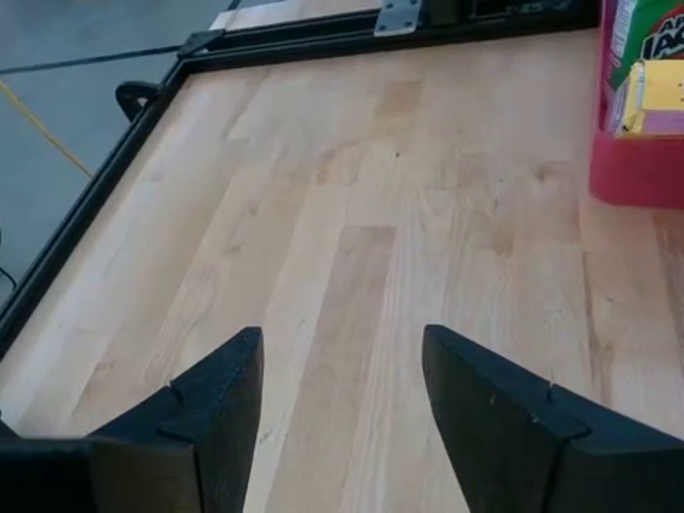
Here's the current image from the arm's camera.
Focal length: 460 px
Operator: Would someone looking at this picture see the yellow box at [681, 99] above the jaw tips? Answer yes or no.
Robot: Yes.
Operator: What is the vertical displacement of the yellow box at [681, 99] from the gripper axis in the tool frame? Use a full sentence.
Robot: The up/down move of the end effector in its own frame that lines it up with the yellow box is 5.4 cm up.
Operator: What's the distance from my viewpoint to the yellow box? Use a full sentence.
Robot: Along the camera's viewing axis, the yellow box is 26.1 cm out.
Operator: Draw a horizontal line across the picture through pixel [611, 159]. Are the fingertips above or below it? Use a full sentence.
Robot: The fingertips appear below pixel [611, 159] in the picture.
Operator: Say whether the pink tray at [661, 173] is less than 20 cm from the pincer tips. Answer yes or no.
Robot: no
